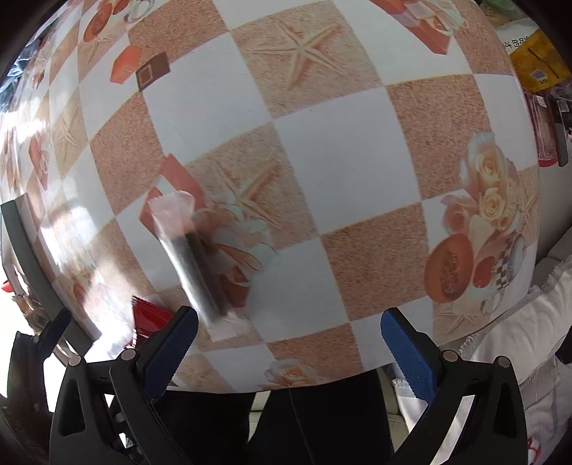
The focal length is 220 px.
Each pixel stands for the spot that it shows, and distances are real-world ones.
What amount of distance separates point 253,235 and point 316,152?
60 millimetres

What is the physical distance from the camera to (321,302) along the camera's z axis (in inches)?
5.82

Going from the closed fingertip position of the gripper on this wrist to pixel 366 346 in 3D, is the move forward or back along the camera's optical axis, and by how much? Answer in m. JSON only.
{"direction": "forward", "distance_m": 0.036}

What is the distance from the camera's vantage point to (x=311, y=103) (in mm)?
96

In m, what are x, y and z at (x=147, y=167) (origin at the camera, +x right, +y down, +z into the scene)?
(-0.091, -0.049, 0.115)

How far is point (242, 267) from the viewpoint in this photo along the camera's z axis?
14.1 cm

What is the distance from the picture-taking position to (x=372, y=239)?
12.6cm

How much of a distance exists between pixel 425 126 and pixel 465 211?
65 millimetres

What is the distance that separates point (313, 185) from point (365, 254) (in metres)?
0.05

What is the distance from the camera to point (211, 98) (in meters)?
0.10

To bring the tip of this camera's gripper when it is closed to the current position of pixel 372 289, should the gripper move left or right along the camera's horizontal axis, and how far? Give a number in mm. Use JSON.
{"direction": "right", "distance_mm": 57}

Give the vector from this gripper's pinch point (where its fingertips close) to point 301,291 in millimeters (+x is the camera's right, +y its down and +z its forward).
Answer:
(8, -5, 16)

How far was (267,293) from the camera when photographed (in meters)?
0.15

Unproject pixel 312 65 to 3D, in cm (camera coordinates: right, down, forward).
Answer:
(1.3, -9.4, 8.7)

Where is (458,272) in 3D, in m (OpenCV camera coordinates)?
(0.132, 0.022, 0.133)

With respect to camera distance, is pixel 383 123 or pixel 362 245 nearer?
pixel 383 123

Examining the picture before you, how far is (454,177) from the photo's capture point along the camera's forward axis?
105mm

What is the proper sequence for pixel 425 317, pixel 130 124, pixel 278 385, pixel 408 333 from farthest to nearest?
pixel 278 385 → pixel 425 317 → pixel 130 124 → pixel 408 333

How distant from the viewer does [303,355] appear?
6.85 inches

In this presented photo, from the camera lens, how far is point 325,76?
0.293 feet

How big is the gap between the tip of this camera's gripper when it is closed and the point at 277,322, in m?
0.04

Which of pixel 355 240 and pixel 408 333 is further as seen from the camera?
pixel 355 240

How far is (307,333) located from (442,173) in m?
0.15

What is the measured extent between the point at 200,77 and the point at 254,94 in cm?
3.5

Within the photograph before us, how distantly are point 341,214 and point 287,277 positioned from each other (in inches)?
2.07

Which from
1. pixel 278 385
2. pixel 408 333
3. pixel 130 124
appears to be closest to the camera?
pixel 408 333

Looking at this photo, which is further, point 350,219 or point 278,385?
point 278,385
